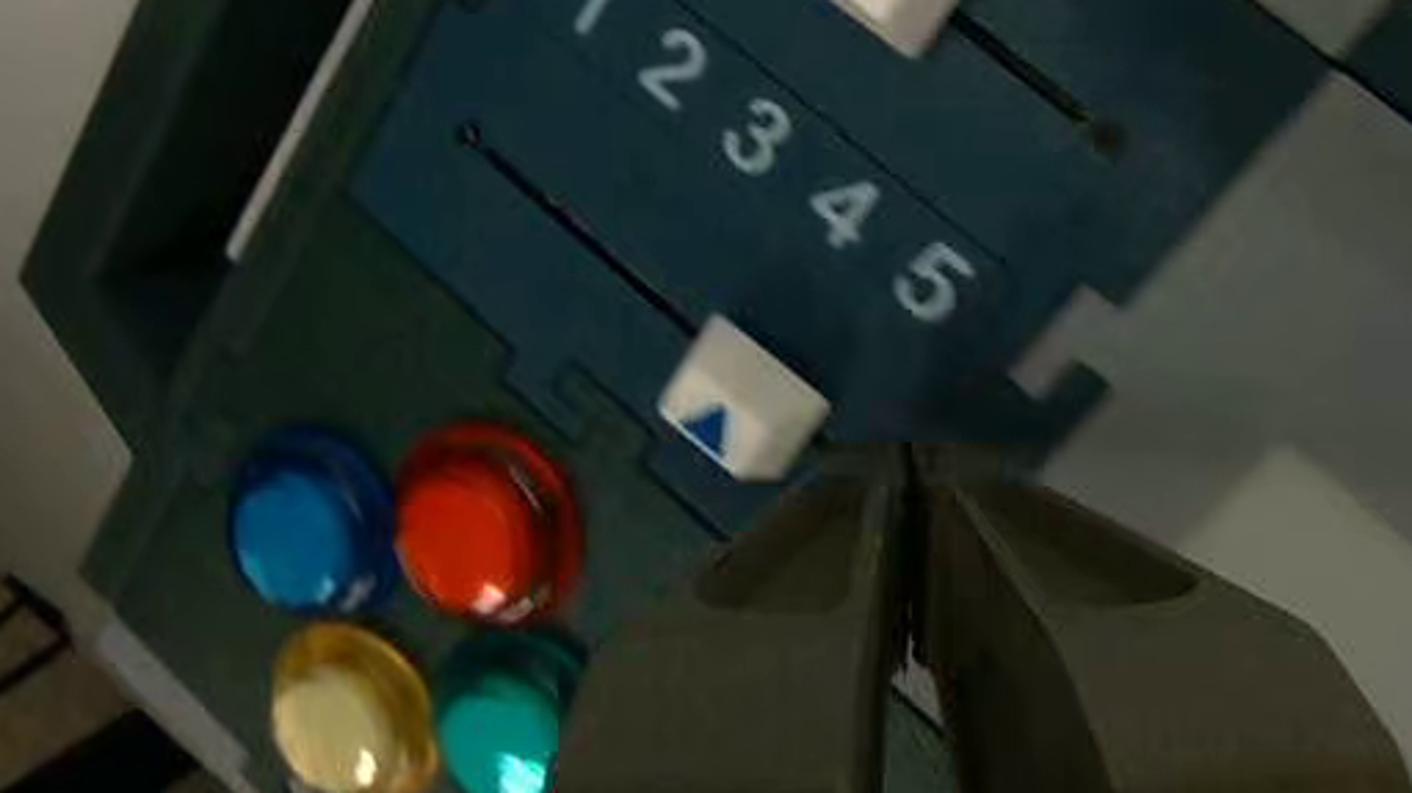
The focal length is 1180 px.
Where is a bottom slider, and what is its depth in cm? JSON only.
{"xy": [741, 399], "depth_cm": 14.8}
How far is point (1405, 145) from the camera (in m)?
0.132
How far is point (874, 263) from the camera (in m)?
0.153
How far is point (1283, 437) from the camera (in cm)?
14.2
